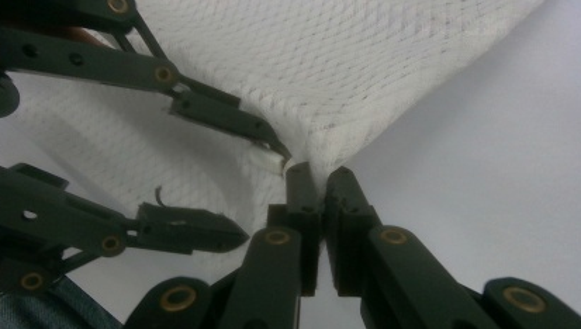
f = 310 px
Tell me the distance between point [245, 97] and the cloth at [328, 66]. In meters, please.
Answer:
0.045
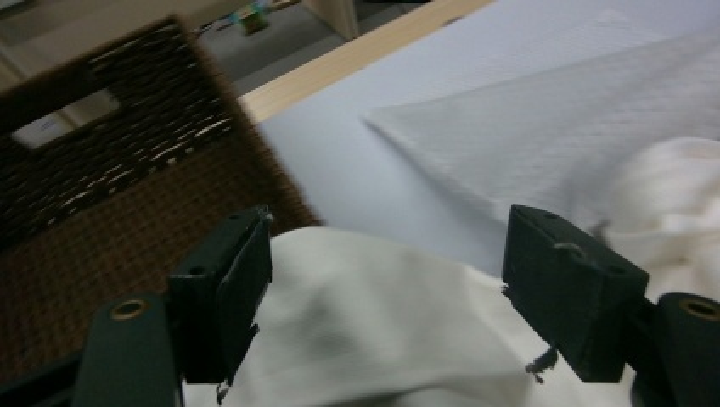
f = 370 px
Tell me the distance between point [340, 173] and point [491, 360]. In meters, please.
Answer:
0.187
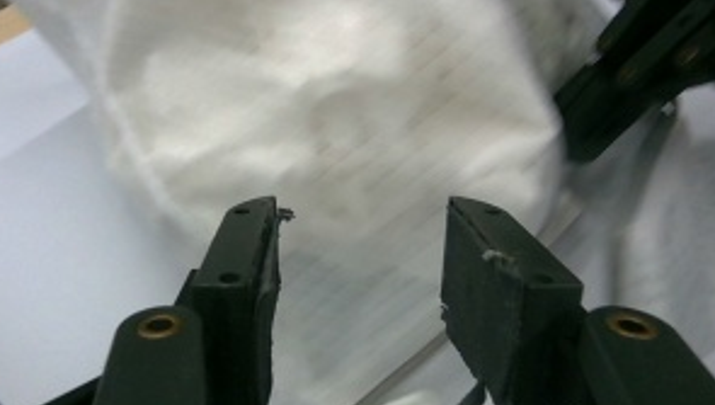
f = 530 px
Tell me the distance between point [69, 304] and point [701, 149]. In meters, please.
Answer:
0.319
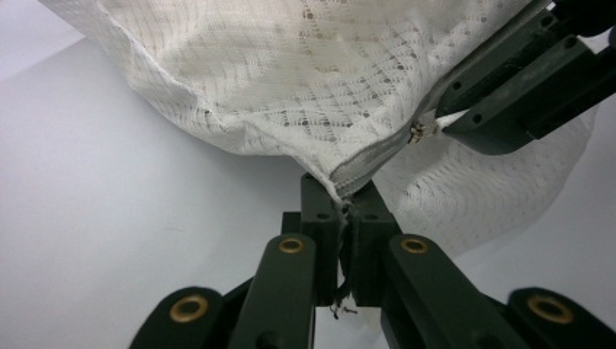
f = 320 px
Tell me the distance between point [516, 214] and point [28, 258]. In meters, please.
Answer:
0.244
